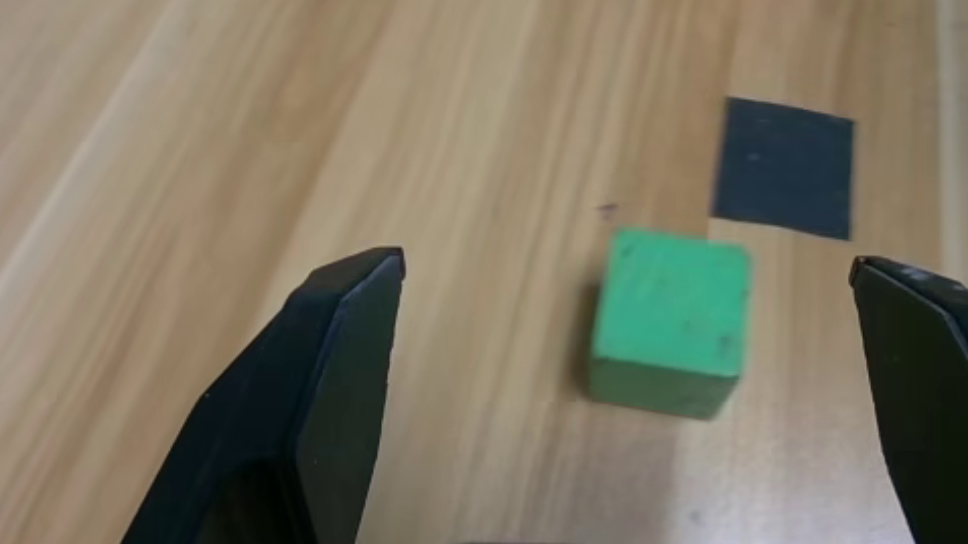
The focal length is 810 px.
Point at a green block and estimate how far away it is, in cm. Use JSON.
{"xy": [668, 352], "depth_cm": 19.6}
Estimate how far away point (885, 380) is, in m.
0.112
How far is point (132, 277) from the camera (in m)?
0.239
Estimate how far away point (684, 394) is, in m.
0.209
